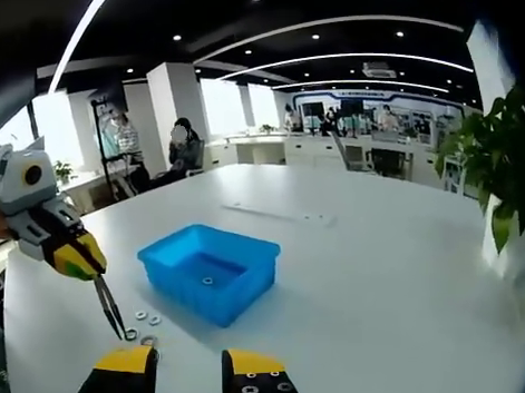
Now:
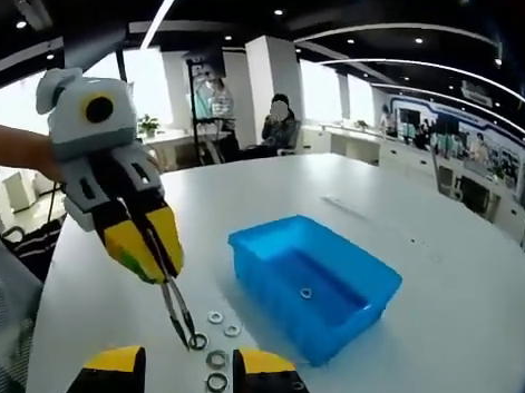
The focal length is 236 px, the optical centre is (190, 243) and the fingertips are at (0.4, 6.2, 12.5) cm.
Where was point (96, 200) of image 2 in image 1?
[42, 237]
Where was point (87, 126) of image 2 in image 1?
[26, 187]
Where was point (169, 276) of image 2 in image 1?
[99, 274]
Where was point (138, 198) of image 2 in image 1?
[68, 231]
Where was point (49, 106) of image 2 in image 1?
out of view
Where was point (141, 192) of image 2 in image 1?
[69, 227]
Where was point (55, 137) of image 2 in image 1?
[4, 198]
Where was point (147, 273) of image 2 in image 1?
[85, 271]
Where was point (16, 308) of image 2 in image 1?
out of view
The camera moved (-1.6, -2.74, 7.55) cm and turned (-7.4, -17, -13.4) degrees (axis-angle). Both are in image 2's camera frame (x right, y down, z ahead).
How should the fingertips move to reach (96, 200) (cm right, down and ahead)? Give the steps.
Same point in image 1: (42, 237)
Lens distortion: too large to triangulate
Estimated depth ≈ 15.5 cm
Right of the camera ≈ -6.6 cm
Down from the camera ≈ -3.0 cm
From the fingertips = (right, down, depth) − fingertips = (-6.6, -3.0, 15.5) − (0.4, 6.2, 12.5) = (-7.0, -9.2, 3.0) cm
Would the fingertips close on that exact spot? no
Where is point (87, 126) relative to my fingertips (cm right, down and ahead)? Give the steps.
Same point in image 1: (26, 187)
Lens distortion: too large to triangulate
Estimated depth ≈ 15.4 cm
Right of the camera ≈ -8.0 cm
Down from the camera ≈ -9.1 cm
From the fingertips = (right, down, depth) − fingertips = (-8.0, -9.1, 15.4) − (0.4, 6.2, 12.5) = (-8.4, -15.3, 2.9) cm
Would the fingertips close on that exact spot? no
